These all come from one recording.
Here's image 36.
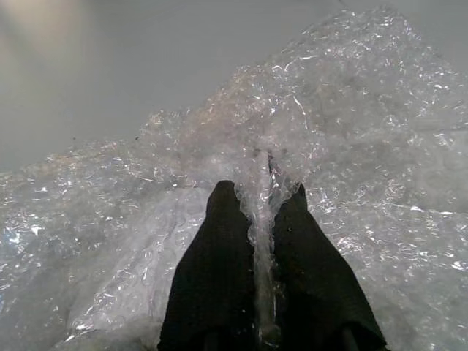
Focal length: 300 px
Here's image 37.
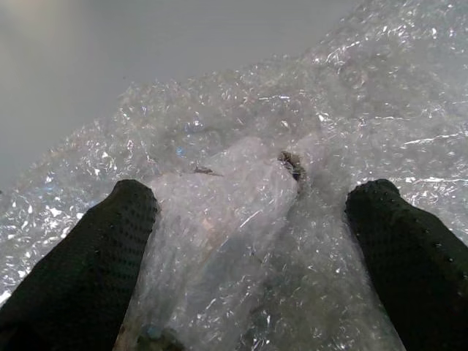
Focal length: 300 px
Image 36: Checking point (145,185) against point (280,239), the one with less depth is point (280,239).
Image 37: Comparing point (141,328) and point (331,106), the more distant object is point (331,106).
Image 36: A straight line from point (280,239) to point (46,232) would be 120 mm long.
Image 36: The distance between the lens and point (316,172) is 107 mm.
